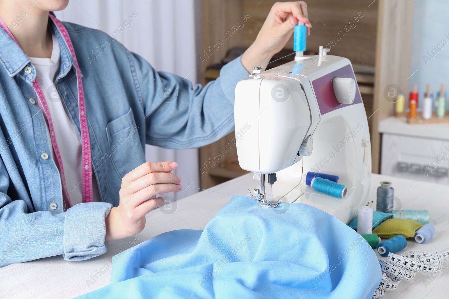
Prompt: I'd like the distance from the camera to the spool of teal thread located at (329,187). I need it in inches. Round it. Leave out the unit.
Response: 40

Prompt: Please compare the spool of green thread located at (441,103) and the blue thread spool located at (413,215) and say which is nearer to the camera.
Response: blue thread spool

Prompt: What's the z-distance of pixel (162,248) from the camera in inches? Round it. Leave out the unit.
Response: 38

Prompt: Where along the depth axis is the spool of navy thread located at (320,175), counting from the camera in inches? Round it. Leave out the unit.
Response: 41

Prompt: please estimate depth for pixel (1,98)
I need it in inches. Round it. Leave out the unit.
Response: 41

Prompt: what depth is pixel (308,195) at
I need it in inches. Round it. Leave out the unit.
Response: 41

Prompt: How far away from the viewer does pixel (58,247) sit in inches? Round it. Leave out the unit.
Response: 37

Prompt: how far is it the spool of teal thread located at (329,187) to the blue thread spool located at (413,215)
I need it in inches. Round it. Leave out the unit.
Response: 6

